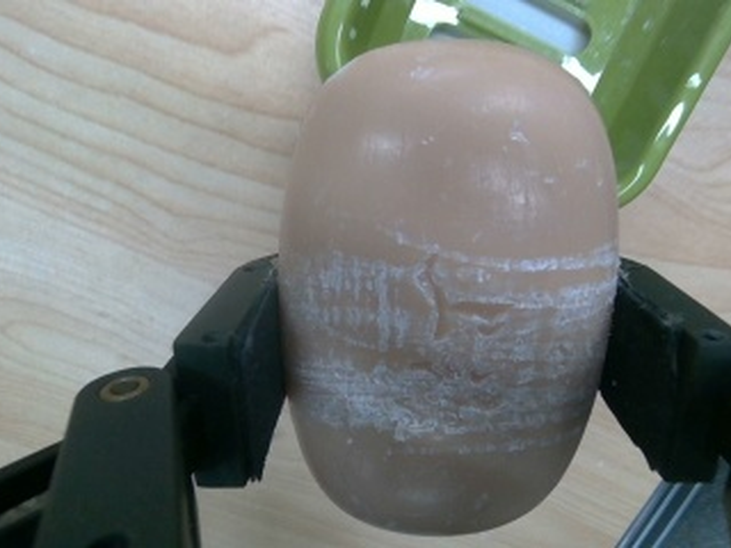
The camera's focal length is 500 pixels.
depth diff point (135,361) - point (643,297) (millimetres) ... 110
which nearer the dish at (659,69) vs point (74,30) ... dish at (659,69)
the smooth oval tan soap bar at (446,275) observed depth (millimetres) ... 68
greater camera distance (point (378,208), point (720,74)) ... point (720,74)
point (42,382) camera distance (millimetres) ... 193
